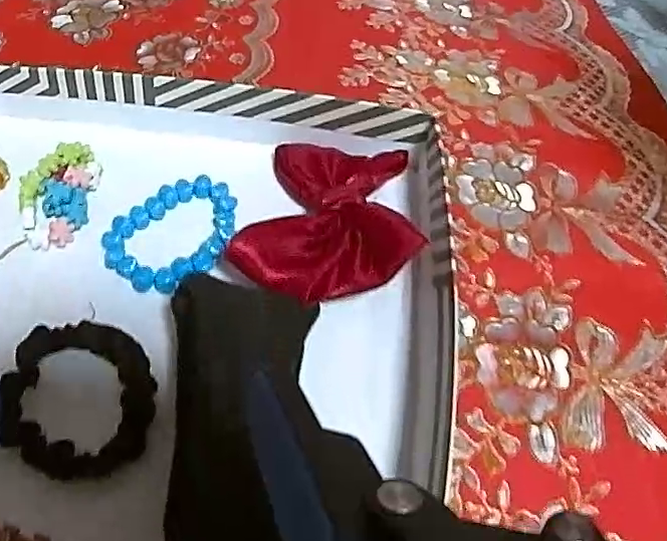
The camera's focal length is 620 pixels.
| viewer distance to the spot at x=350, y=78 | 375 mm |
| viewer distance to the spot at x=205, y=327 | 206 mm |
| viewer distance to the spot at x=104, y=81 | 294 mm |
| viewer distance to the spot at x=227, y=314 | 211 mm |
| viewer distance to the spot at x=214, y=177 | 301 mm |
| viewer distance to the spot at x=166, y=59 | 369 mm |
